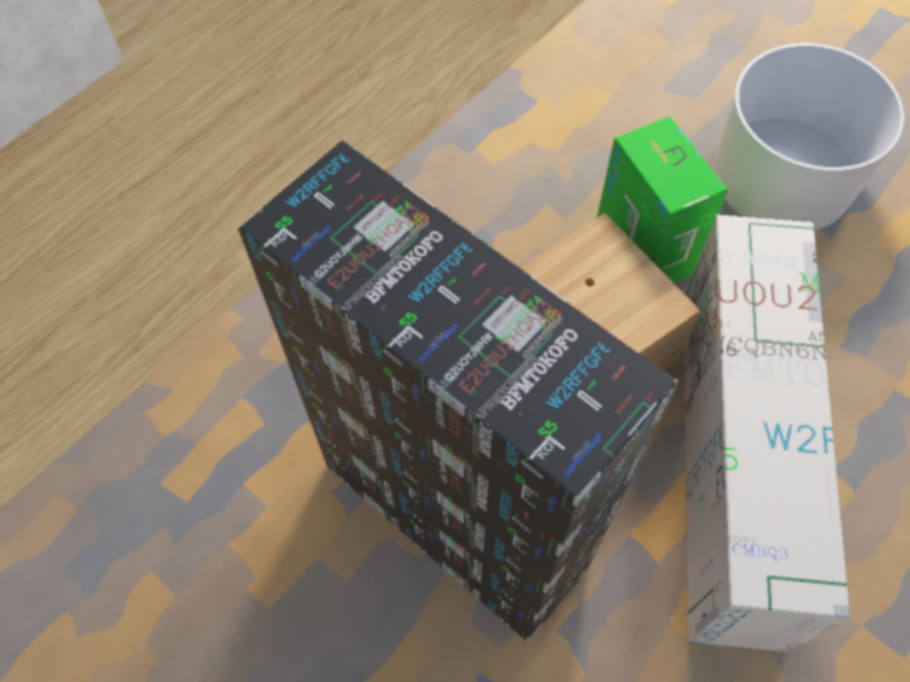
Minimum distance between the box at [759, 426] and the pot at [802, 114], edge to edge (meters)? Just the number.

0.056

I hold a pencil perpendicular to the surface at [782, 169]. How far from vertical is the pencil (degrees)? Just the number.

88

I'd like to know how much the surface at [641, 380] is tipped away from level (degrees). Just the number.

0

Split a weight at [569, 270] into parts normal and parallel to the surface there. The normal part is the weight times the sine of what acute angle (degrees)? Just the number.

90

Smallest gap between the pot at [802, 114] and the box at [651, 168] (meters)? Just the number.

0.051

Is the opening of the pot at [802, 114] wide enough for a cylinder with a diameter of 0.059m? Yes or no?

Yes

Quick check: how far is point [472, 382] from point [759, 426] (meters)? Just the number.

0.221

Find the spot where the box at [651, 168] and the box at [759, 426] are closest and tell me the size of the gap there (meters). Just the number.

0.011

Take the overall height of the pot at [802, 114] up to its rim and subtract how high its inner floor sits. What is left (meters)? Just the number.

0.067

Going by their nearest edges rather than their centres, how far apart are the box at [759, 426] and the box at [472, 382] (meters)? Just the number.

0.055

